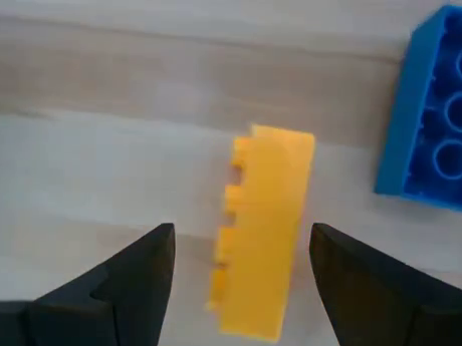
Prompt: From the camera's viewpoint, would 'go left of the yellow block at pixel <264, 229>' be a good hint for finding the blue block at pixel <453, 128>?
A. no B. yes
Response: A. no

Prompt: If someone meant to list the yellow block at pixel <264, 229> and the blue block at pixel <453, 128> from right to left but mistakenly went left to right, which would they name first, the yellow block at pixel <264, 229> or the blue block at pixel <453, 128>?
A. the yellow block B. the blue block
Response: A. the yellow block

Prompt: Moving your eyes upward from the bottom of the picture, which do you hit first: the blue block at pixel <453, 128> or the yellow block at pixel <264, 229>?
A. the yellow block B. the blue block
Response: A. the yellow block

